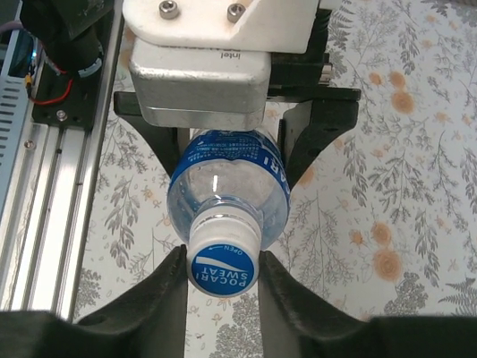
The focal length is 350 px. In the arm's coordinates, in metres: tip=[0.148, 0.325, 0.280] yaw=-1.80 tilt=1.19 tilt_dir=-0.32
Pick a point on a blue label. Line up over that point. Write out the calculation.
Blue label: at (229, 145)
Spot straight below the gripper: (224, 257)
Offset right in the picture ~ 0.003 m
Offset up in the picture ~ 0.057 m
Picture right, in the arm's axes = (cos(yaw), sin(yaw)) = (cos(-1.80), sin(-1.80)) = (-0.227, -0.974)
Picture up, in the arm's axes = (-sin(yaw), cos(yaw)) = (0.974, -0.227)
Move = offset right * picture right + offset up * picture up = 0.003 * (-0.227, -0.974) + 0.057 * (0.974, -0.227) = (0.055, -0.016) m
New position = tip + move = (0.148, 0.325) + (0.055, -0.016) = (0.203, 0.309) m
Distance to move = sqrt(0.055**2 + (-0.016)**2) = 0.057 m
Lined up already (within 0.02 m)? 0.057 >= 0.02, so no
